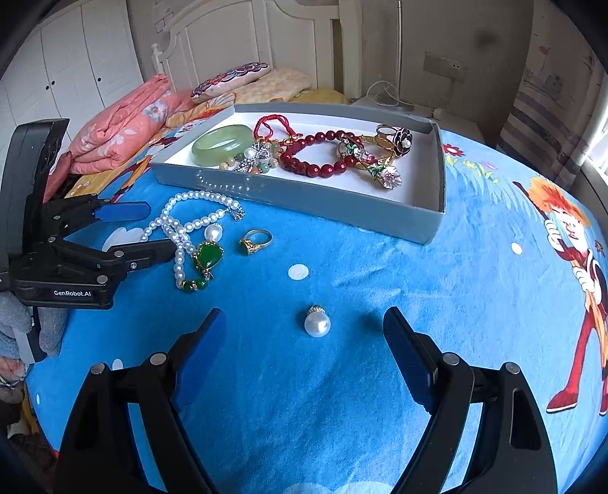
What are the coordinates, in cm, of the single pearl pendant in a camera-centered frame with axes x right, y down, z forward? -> (0.6, 3.7, 11.4)
